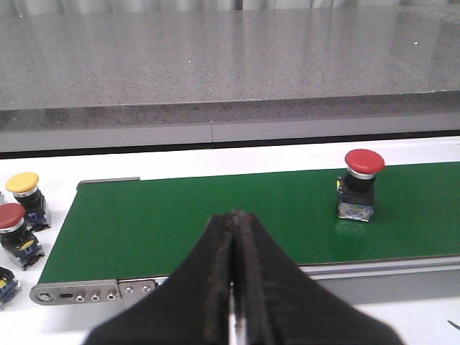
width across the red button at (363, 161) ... 38 millimeters
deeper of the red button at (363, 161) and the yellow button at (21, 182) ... the yellow button
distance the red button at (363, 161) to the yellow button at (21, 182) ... 407 millimeters
